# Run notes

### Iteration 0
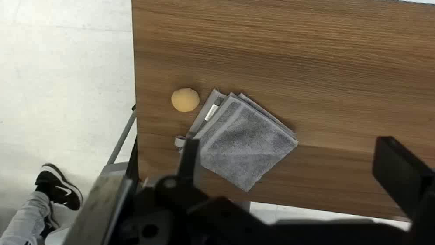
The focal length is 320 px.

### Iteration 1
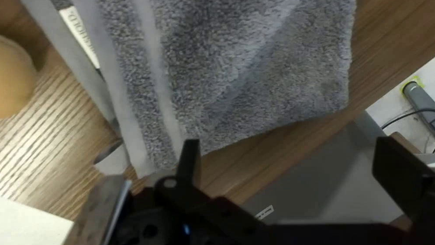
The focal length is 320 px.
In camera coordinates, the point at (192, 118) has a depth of 24.3 cm.
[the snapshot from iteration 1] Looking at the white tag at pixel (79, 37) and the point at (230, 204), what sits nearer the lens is the point at (230, 204).
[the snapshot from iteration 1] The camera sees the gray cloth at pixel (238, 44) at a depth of 21.6 cm.
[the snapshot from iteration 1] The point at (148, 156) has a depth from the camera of 24.7 cm.
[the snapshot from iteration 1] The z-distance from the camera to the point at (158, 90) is 22.6 cm.
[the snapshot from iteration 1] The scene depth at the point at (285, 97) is 25.1 cm.
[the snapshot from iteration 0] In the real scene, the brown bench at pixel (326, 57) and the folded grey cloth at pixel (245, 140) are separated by 22.3 cm, point to point.
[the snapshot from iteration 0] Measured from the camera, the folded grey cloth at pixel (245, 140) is 64.6 cm away.
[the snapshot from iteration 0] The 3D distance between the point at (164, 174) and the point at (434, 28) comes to 58.3 cm.
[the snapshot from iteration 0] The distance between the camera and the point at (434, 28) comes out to 49.4 cm.
